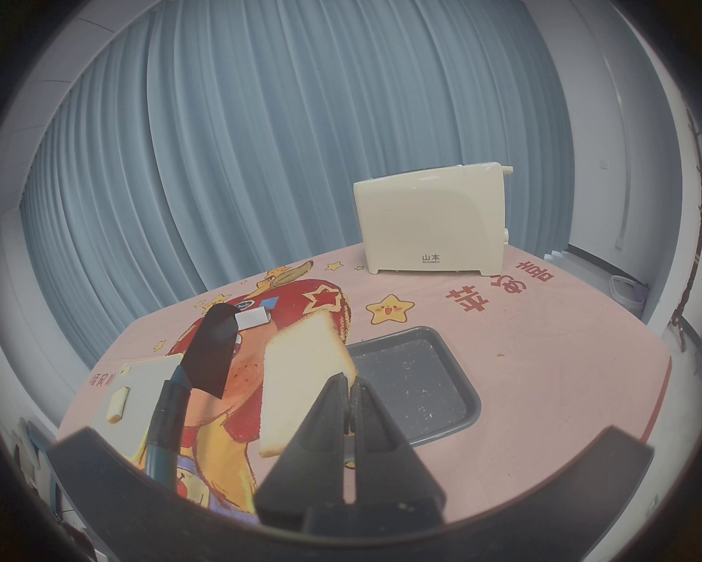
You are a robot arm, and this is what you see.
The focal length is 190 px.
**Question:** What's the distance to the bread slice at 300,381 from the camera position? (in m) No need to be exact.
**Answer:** Around 0.09 m.

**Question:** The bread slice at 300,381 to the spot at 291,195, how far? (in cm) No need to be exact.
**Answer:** The distance is about 91 cm.

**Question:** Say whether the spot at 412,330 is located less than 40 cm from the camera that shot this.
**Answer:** yes

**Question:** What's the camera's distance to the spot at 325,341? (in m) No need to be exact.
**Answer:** I'd estimate 0.11 m.

